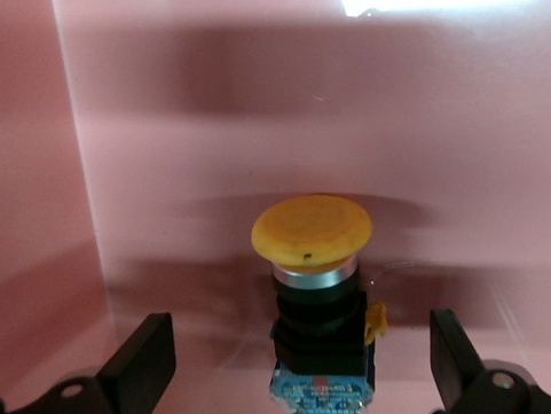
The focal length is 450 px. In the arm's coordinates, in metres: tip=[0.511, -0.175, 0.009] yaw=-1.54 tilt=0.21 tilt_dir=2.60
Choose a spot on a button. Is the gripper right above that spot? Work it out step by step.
Button: pixel (317, 288)
Spot straight below the gripper: (303, 329)
Offset right in the image ≈ 0.007 m
Offset up in the image ≈ 0.026 m
Image right, in the arm's axes = (cos(yaw), sin(yaw)) = (cos(-1.54), sin(-1.54)) = (0.031, -1.000)
Image up, in the arm's axes = (-sin(yaw), cos(yaw)) = (1.000, 0.031)
Move = offset right × image right + offset up × image up = 0.007 × (0.031, -1.000) + 0.026 × (1.000, 0.031) = (0.026, -0.006) m
Target = tip + move = (0.511, -0.175) + (0.026, -0.006) = (0.537, -0.181) m
Distance to move = √(0.026² + (-0.006)²) = 0.027 m
Lined up (within 0.02 m)? 0.027 ≥ 0.02, so no
